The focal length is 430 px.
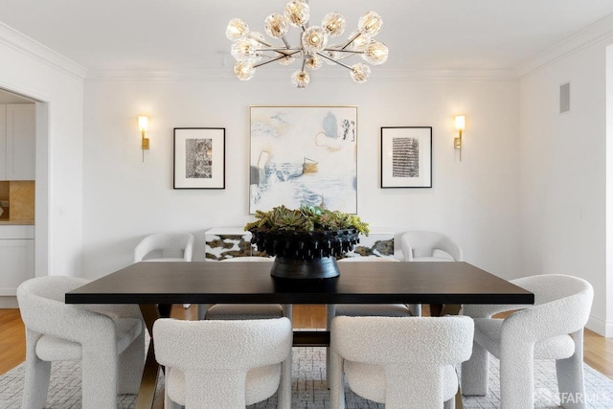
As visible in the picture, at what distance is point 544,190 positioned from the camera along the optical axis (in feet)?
14.1

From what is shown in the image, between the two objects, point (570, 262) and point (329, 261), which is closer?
point (329, 261)

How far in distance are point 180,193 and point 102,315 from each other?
9.50ft

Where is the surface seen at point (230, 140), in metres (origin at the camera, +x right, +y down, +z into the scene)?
(-0.84, -0.71, 4.73)

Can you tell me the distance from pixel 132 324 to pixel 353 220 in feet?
4.27

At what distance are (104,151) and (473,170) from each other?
13.5 ft

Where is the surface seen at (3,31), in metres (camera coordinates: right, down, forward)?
(-2.49, -1.42, 3.50)

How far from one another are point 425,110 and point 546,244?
1866 millimetres

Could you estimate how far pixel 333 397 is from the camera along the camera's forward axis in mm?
1763

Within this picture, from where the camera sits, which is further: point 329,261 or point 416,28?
point 416,28

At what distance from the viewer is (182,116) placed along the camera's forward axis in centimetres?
474

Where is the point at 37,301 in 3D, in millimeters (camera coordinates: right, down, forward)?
(-1233, 444, 1956)

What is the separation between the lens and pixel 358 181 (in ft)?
15.5

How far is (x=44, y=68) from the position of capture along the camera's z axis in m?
4.13

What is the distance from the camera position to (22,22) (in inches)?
134

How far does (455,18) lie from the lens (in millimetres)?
3359

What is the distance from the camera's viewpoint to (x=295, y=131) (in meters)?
4.69

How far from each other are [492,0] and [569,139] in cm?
162

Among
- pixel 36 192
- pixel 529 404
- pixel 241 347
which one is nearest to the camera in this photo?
pixel 241 347

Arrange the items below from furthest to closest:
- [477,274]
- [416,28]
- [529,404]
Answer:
[416,28] → [477,274] → [529,404]

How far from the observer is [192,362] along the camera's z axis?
5.00 ft

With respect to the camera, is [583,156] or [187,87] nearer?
[583,156]

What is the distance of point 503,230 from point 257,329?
13.2 ft
